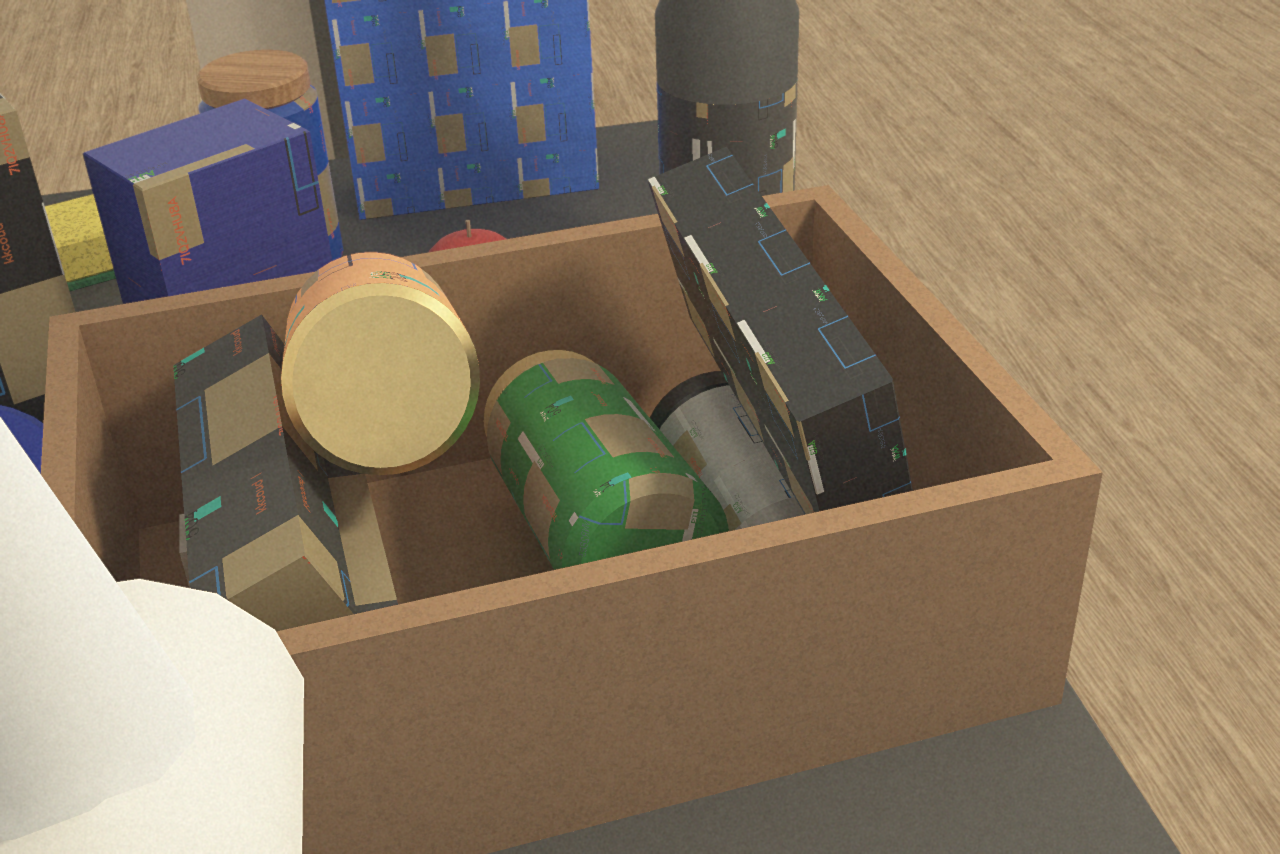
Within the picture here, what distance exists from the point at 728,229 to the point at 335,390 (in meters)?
0.176

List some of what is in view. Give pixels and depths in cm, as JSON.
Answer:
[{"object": "box", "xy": [255, 487], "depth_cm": 55.2}, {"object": "jar", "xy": [591, 463], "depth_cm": 60.1}]

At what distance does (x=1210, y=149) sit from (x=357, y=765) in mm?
2657

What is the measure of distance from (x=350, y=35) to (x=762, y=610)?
0.556m

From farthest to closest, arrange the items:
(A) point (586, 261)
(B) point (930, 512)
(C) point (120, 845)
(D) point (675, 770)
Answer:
(A) point (586, 261) > (D) point (675, 770) > (B) point (930, 512) > (C) point (120, 845)

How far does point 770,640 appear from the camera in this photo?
544 millimetres

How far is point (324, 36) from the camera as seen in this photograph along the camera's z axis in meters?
2.116

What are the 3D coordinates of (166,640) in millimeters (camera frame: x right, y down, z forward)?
(-107, 48, 334)

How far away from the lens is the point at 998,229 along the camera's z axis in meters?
2.572

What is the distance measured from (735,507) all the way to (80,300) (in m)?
0.508

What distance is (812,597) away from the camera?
53.8 centimetres

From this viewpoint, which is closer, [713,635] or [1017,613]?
[713,635]

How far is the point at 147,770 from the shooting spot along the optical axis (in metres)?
0.299

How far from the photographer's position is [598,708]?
0.537 meters

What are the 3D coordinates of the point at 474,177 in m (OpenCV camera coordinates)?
(-0.113, -0.170, 1.005)

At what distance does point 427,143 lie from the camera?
0.984 meters

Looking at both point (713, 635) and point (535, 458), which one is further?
point (535, 458)

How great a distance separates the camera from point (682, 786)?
57.4 centimetres
